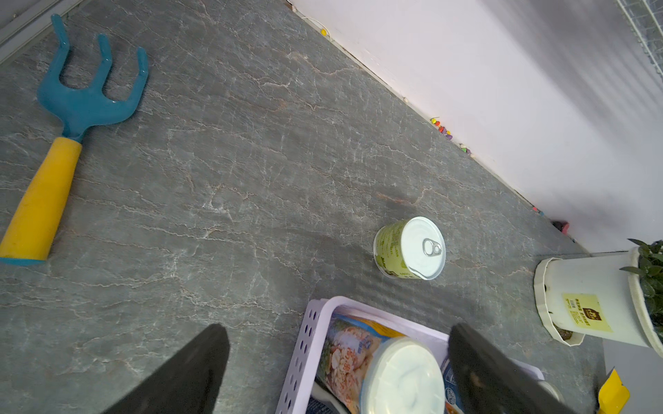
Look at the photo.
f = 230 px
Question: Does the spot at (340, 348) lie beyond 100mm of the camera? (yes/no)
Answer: Yes

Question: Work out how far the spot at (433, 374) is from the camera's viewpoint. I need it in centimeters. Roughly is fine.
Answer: 16cm

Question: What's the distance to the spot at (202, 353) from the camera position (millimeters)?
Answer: 83mm

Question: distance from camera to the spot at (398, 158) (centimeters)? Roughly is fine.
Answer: 40cm

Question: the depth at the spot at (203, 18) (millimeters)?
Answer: 306mm

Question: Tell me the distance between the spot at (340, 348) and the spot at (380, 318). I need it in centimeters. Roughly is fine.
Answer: 5cm

